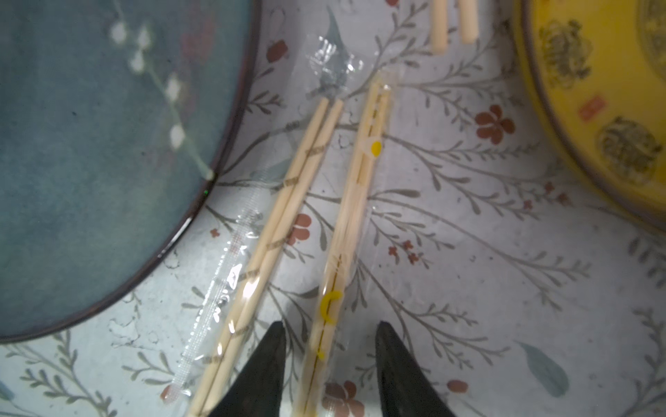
Tell me how far into the scene the packaging located at (231, 285) sits, measured from the camera.
10.1 cm

How far into the scene is pixel (93, 182), counting from the camera?
9.1 cm

What's the camera's distance to pixel (385, 113)?
9.4 cm

So how far away from us is pixel (343, 85) in this picture?
9.4 cm

How far back from the lens is pixel (85, 341)?
10.7 cm

What distance separates the packaging located at (231, 285) from pixel (385, 113)?
9.4 cm

Distance between pixel (93, 182) and pixel (85, 341) please
7.2 cm

